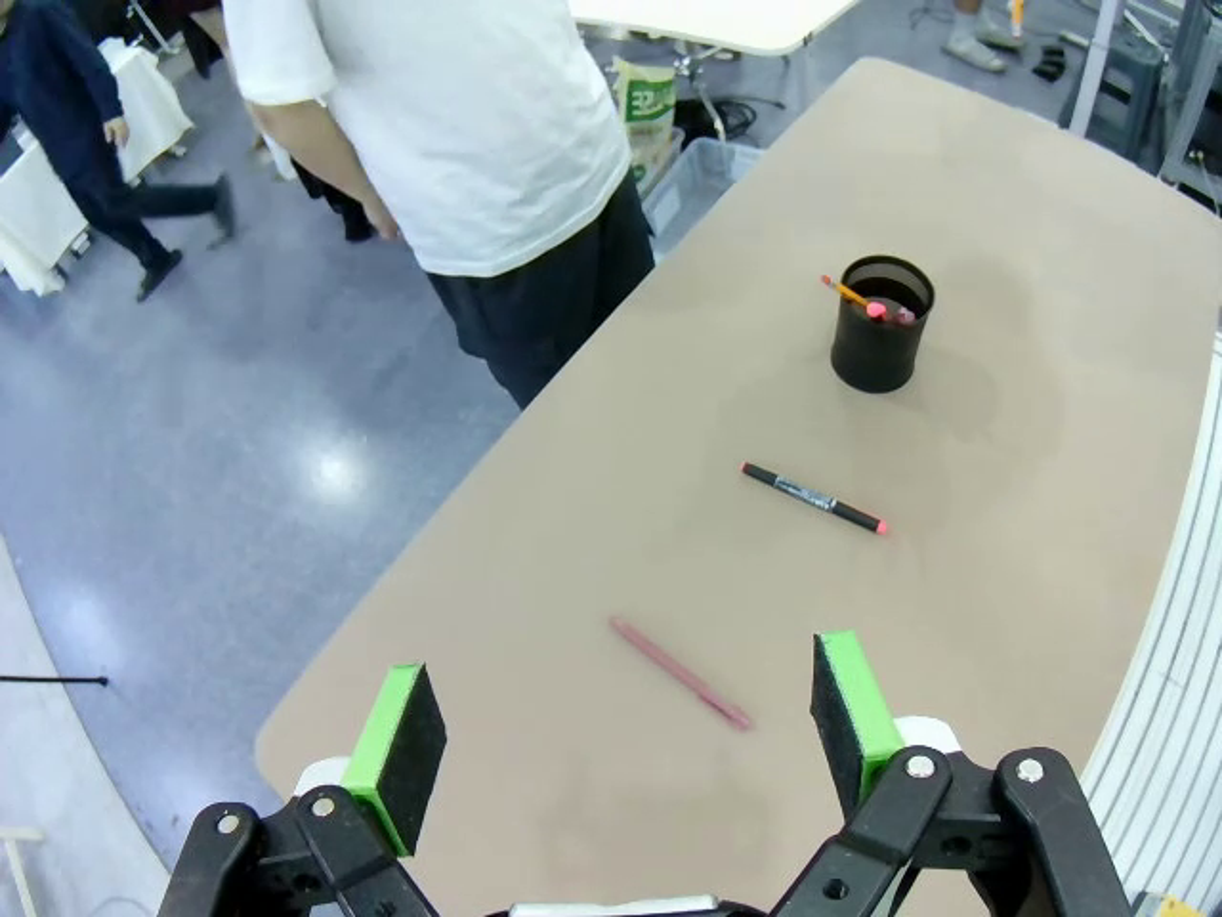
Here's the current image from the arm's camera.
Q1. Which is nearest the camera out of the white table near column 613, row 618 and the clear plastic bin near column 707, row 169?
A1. white table

